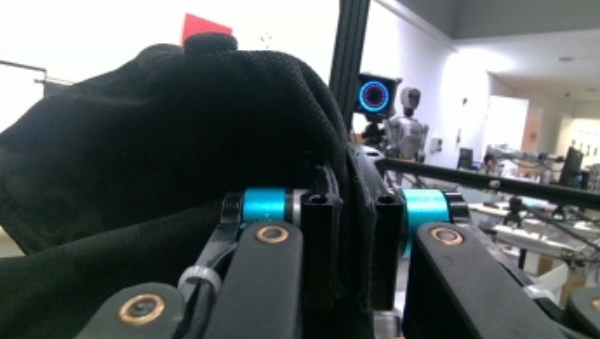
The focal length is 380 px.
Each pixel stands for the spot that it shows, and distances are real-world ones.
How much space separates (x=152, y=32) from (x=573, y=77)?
18.527ft

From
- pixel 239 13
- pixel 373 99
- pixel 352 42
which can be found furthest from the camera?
pixel 239 13

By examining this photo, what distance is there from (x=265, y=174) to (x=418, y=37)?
5707mm

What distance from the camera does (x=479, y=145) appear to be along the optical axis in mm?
5991

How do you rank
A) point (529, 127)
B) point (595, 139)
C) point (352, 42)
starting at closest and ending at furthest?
point (352, 42), point (595, 139), point (529, 127)

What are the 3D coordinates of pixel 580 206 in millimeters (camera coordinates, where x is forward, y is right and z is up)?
(844, 629, -82)

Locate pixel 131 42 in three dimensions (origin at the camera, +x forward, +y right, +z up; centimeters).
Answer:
(288.7, -130.8, 98.6)

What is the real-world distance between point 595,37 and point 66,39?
5847 mm

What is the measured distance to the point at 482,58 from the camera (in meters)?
5.946

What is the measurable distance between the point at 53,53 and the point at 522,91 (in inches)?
245.52

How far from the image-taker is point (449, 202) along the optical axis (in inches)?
3.43

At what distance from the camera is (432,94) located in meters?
5.654

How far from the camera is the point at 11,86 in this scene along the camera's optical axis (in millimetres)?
1371

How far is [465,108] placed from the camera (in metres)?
6.039

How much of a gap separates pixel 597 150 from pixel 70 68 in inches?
241.06

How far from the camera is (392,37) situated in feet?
16.107

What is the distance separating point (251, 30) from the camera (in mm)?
3611

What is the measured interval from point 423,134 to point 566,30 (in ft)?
9.729

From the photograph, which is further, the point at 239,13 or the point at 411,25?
the point at 411,25

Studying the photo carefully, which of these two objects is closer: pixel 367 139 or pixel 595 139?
pixel 367 139

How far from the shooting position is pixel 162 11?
3016 millimetres

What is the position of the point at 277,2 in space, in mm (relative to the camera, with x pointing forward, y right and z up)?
(3769, -229, 1692)

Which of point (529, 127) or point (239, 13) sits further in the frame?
point (529, 127)
